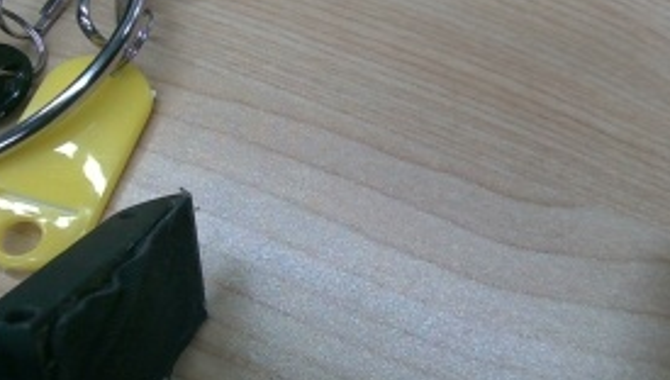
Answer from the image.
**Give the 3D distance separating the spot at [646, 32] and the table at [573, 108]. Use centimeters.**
3.1 cm

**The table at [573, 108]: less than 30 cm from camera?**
Yes

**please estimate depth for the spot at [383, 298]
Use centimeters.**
9.7 cm

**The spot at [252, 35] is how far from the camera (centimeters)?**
12.9 cm

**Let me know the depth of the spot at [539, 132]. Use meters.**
0.109 m

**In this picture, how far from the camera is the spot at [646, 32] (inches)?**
4.7 in

